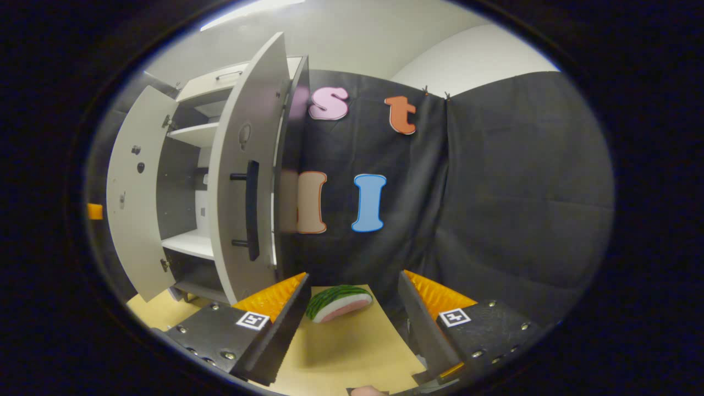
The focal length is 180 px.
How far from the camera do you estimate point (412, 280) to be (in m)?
0.125

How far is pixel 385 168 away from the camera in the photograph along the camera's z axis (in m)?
0.822

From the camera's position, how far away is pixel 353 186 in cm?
79.7

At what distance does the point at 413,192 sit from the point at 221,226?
0.841 m

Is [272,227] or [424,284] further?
[272,227]

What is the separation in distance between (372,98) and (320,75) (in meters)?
0.322

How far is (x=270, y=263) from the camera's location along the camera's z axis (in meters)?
0.396

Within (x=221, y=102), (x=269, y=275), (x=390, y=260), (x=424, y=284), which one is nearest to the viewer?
(x=424, y=284)

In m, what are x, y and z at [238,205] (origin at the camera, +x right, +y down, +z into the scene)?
(-0.166, 0.005, 0.218)

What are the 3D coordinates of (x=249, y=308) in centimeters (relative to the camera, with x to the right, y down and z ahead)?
(-6.4, 7.5, 7.6)

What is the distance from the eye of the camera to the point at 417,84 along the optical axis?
1220 millimetres

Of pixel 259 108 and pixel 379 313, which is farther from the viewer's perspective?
pixel 379 313

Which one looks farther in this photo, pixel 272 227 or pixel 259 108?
pixel 272 227

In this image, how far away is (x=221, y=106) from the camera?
47.1 cm

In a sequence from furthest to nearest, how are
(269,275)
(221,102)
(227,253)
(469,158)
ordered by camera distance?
(469,158)
(221,102)
(269,275)
(227,253)

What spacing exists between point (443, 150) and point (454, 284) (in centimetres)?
84.8

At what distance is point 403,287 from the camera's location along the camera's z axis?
12.6cm

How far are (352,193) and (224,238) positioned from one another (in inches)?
25.87

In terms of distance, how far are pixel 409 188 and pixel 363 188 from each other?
242 mm

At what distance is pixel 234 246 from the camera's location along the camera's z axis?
0.199m

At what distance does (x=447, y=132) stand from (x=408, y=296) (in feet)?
3.488

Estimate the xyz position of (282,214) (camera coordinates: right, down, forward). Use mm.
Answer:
(-190, 37, 452)

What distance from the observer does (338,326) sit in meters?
0.544
